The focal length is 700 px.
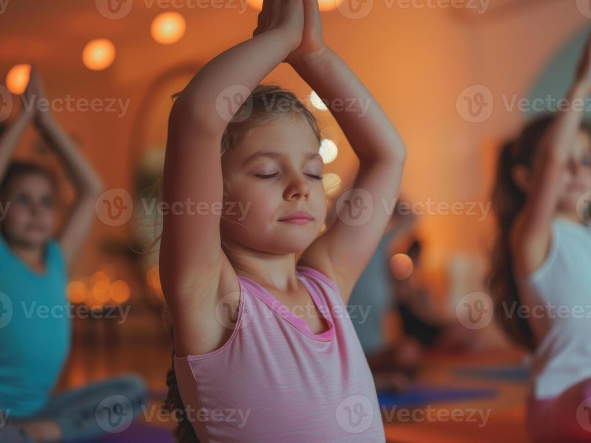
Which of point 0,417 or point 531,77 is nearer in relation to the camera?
point 0,417

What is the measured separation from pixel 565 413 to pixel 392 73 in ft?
8.15

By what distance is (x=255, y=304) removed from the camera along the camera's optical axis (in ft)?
2.38

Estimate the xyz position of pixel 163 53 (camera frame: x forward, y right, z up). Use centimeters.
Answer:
(360, -66, 85)

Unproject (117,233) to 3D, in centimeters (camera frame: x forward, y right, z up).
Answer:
(356, -88, -6)

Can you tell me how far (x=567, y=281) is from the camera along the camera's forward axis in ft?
5.02

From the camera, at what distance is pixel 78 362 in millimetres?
3172

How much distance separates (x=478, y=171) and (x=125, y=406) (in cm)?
222

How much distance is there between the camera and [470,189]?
3.49 m

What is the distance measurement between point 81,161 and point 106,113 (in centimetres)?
179

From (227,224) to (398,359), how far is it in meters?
2.20

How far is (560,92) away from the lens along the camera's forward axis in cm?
333

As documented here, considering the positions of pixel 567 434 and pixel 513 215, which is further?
pixel 513 215

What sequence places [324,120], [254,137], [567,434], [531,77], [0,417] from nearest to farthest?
[254,137]
[324,120]
[567,434]
[0,417]
[531,77]

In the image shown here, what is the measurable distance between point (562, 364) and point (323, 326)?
2.99 ft

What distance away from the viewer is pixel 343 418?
0.71m

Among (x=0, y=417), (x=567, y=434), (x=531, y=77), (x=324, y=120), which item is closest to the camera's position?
(x=324, y=120)

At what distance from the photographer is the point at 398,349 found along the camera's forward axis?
2.91 metres

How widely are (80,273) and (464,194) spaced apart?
6.36 feet

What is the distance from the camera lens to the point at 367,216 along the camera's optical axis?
2.87ft

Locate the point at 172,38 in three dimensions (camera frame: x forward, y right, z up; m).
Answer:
(3.61, -0.63, 0.93)

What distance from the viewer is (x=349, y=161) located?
3.34 meters

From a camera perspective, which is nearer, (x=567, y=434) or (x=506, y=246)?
(x=567, y=434)
